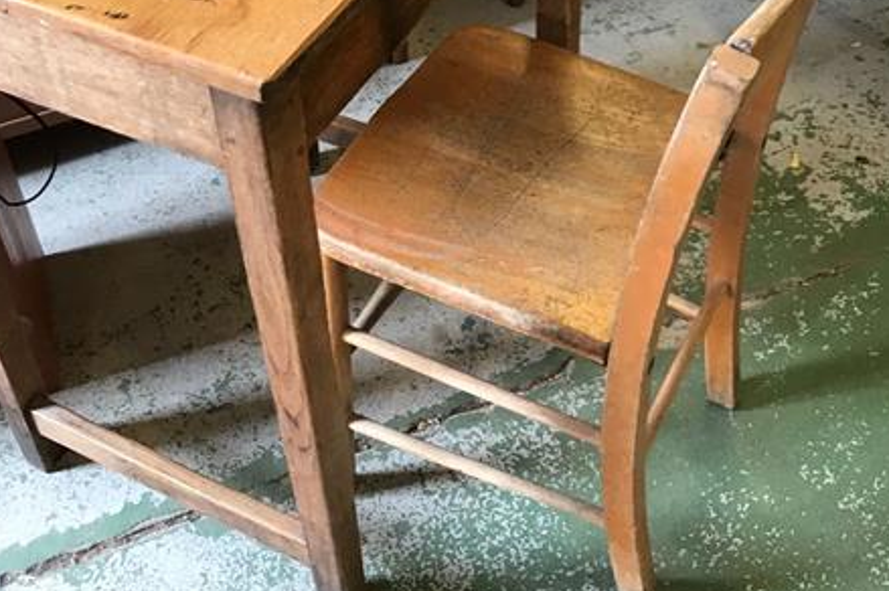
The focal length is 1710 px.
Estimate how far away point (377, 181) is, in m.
1.796
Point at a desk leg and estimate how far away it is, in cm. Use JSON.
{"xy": [294, 328], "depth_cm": 157.8}
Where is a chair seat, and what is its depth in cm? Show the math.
Location: (507, 183)
Edges: (320, 215), (661, 154)
Apparent size = √((661 - 320)² + (215 - 154)²) = 346 px
Real size ≈ 36.3 cm
Distance from the camera = focal length · real size / apparent size = 1710 · 36.3 / 346 = 179.4 cm
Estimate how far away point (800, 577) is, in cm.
189.8
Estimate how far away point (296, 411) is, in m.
1.663
